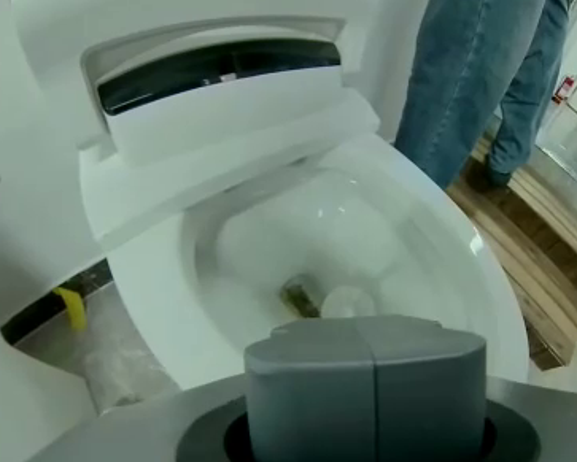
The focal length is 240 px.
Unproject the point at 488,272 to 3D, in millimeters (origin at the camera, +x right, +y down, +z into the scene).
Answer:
(229, 48, 212)

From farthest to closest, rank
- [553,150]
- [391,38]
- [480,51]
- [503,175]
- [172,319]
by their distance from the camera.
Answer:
[553,150] → [503,175] → [391,38] → [480,51] → [172,319]

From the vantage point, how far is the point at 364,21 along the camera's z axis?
27.1 centimetres

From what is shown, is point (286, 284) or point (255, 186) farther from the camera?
point (286, 284)

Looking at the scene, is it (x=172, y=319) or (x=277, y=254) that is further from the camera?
(x=277, y=254)

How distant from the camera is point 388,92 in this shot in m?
0.669

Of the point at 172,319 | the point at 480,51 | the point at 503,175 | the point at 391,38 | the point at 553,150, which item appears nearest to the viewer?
the point at 172,319

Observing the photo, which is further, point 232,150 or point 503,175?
point 503,175

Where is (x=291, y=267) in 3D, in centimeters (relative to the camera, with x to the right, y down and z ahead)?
(0.5, 6.8, 44.6)

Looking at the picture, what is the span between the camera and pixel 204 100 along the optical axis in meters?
0.235

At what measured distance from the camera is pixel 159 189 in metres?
0.242

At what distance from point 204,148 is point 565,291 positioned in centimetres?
107.5

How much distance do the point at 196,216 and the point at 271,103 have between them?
156 mm

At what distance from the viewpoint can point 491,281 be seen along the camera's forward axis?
20.5 cm

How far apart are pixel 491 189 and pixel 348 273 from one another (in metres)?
0.730

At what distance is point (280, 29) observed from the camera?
0.253 metres

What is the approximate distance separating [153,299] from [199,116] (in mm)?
180

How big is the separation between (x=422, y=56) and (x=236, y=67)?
0.332 metres

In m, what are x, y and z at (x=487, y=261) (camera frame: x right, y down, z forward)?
(0.234, 0.035, 0.220)

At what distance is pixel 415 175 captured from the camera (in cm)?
31.3

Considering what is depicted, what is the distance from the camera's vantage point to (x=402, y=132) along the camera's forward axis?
465 millimetres

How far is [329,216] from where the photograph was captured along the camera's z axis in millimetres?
416

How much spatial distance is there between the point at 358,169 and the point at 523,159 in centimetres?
67.9
